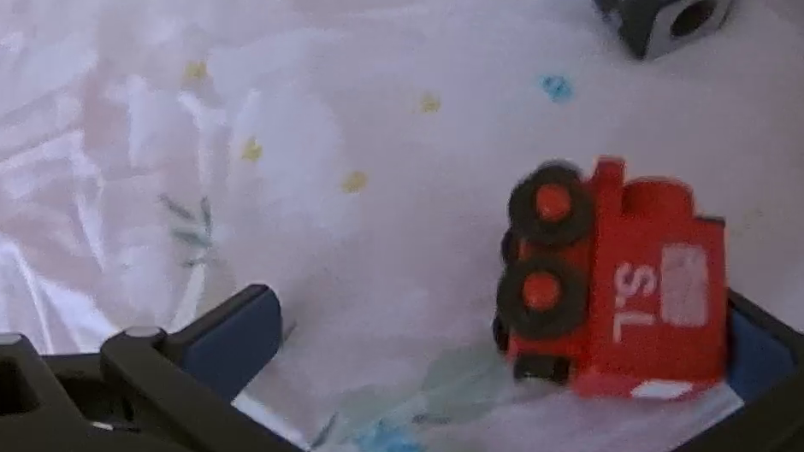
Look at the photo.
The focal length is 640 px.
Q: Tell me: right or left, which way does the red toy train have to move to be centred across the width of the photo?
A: left
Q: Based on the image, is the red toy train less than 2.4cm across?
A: no
